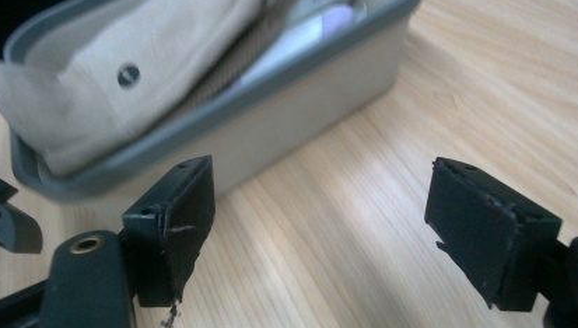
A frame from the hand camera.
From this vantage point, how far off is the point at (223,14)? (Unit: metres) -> 0.21
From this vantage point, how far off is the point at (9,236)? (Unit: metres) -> 0.09
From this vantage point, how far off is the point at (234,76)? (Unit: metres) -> 0.20
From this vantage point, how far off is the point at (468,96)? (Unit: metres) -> 0.24
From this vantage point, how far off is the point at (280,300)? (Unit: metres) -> 0.19
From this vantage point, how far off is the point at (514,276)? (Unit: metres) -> 0.07
